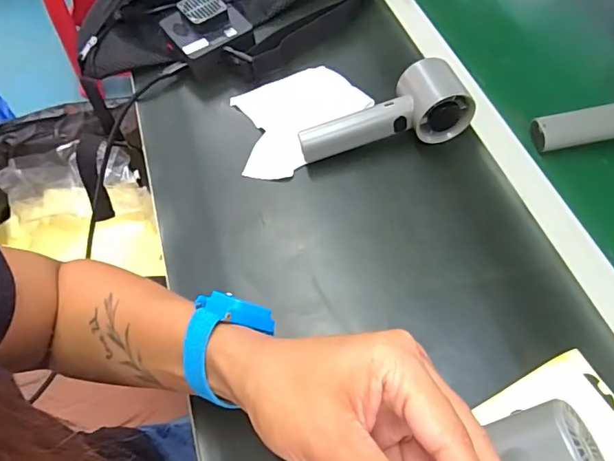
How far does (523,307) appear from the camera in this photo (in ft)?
1.110

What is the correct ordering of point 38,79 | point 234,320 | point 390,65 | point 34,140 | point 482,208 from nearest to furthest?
1. point 234,320
2. point 482,208
3. point 390,65
4. point 34,140
5. point 38,79

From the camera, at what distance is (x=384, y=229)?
39.3 centimetres

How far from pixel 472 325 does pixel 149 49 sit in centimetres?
44.2

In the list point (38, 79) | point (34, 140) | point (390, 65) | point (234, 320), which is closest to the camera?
point (234, 320)

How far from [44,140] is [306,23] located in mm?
560

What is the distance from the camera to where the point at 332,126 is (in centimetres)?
41.3

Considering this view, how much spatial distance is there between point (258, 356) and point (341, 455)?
60mm

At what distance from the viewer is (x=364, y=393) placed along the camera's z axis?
7.10 inches

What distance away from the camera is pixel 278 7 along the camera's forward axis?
551 mm

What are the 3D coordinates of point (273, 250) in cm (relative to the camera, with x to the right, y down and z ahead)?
(-2.8, 1.7, 40.3)

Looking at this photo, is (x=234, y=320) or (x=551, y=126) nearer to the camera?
(x=234, y=320)

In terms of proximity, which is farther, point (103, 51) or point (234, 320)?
point (103, 51)

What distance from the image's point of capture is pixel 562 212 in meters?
0.381

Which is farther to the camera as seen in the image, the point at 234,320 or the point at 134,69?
the point at 134,69

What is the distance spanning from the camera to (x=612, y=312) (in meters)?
0.334

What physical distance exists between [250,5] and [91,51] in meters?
0.188

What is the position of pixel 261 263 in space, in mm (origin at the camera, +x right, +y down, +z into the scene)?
(-38, 28, 398)

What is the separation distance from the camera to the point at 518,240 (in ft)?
1.212

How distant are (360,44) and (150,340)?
0.391 metres

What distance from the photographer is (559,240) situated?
369 mm

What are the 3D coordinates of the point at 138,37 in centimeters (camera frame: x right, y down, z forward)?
(-18.4, -21.2, 52.5)

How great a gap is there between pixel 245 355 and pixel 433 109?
0.918ft
